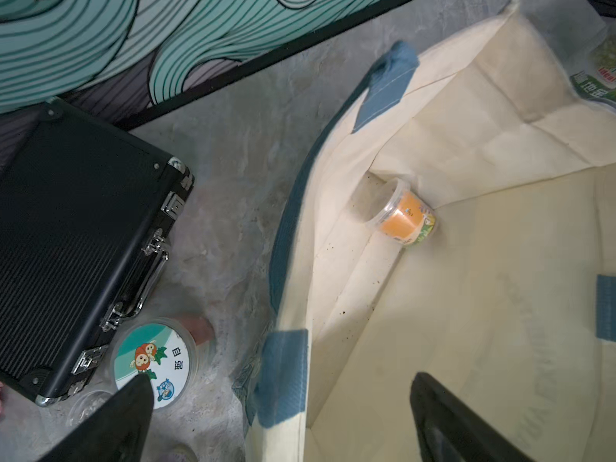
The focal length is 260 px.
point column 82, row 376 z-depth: 11.0 inches
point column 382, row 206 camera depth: 12.8 inches
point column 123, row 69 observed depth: 13.2 inches
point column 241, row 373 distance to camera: 12.7 inches
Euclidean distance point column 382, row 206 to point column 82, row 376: 16.0 inches
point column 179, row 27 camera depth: 13.1 inches
